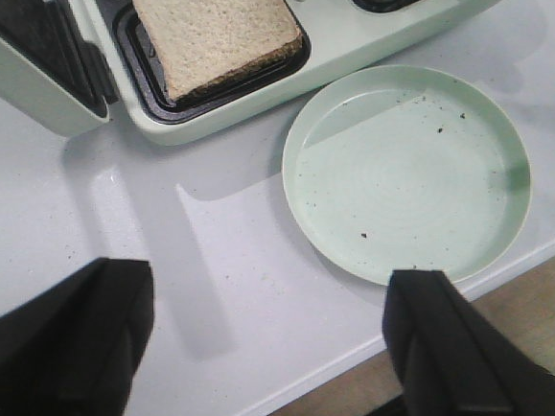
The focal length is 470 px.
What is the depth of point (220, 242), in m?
0.367
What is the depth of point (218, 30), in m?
0.341
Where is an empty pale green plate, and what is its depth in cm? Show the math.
Position in the image: (407, 173)
Edges: (283, 179), (529, 169)
Apparent span = √((529 − 283)² + (179 − 169)²) = 246 px
Physical span ≈ 18.3 cm
Depth = focal length × physical span / apparent span = 470 × 18.3 / 246 = 35.0 cm
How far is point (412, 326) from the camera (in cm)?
9.1
